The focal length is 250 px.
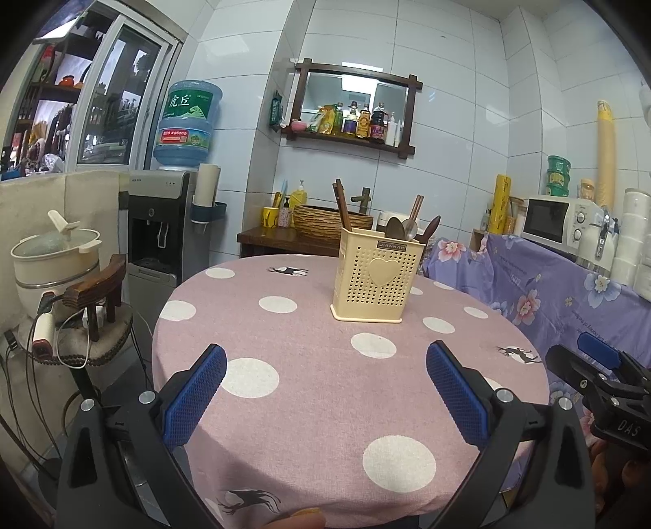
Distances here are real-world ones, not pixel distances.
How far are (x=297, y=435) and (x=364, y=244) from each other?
0.290 metres

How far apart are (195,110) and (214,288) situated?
2.605 feet

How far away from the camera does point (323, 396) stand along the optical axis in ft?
0.818

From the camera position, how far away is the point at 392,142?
1217mm

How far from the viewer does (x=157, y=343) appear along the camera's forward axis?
0.877ft

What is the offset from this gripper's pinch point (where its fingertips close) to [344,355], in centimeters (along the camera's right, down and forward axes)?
(2.5, 7.9, 20.2)

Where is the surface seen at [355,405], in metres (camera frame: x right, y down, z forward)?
(0.031, 0.143, 0.243)

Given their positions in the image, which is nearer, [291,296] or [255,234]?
[291,296]

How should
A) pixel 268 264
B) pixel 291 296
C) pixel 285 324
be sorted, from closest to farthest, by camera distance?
pixel 285 324, pixel 291 296, pixel 268 264

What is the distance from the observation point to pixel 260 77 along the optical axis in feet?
2.854

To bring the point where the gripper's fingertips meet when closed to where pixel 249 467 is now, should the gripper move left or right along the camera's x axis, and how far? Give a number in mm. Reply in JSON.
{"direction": "left", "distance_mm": 62}

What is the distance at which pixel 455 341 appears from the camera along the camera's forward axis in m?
0.407

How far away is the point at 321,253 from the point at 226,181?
552 millimetres

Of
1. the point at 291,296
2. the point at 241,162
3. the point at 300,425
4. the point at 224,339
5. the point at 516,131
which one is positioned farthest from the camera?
the point at 516,131

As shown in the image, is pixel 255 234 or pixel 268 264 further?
pixel 255 234

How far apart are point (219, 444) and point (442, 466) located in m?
0.203

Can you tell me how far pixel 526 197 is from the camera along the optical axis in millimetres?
1062

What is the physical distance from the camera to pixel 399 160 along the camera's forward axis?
4.321 feet

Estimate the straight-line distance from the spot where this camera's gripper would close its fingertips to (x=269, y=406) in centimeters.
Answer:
14.7

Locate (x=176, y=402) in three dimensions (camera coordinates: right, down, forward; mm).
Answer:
(-50, 43, 64)

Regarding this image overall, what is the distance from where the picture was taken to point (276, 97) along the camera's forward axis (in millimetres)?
1023

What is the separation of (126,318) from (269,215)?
3.053 feet

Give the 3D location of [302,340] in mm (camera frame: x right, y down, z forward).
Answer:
(-35, 98, 352)

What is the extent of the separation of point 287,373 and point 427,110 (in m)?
1.595

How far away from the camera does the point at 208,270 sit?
0.551 m

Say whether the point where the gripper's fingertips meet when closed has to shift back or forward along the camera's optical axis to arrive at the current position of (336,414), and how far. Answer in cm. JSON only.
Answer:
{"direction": "forward", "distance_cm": 9.5}
